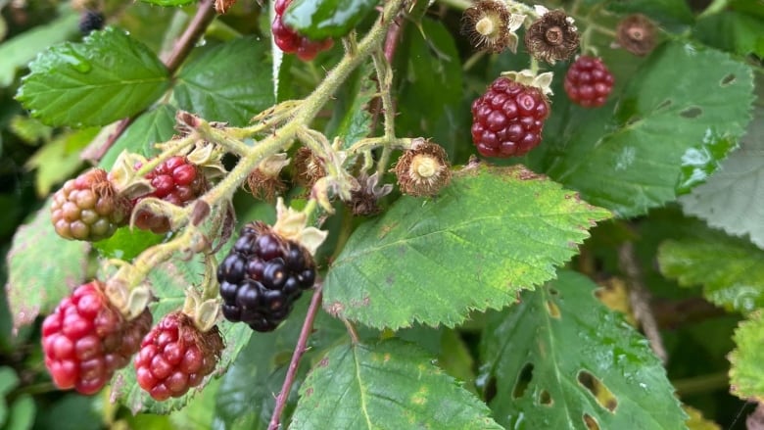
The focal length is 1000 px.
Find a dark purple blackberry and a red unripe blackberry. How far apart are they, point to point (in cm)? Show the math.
Dark purple blackberry: pixel (263, 277), depth ≈ 18.7 cm
Red unripe blackberry: pixel (89, 339), depth ≈ 18.2 cm
Gap in the image plane ≈ 3.3 cm
Depth gap = 18.7 - 18.2 = 0.5 cm
Straight-line distance = sqrt(gap in the image plane^2 + depth gap^2) = sqrt(3.3^2 + 0.5^2) = 3.3 cm
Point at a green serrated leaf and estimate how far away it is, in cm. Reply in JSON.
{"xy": [457, 249], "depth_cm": 21.9}
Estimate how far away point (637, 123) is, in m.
0.26
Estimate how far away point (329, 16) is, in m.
0.18
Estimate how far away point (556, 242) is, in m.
0.21
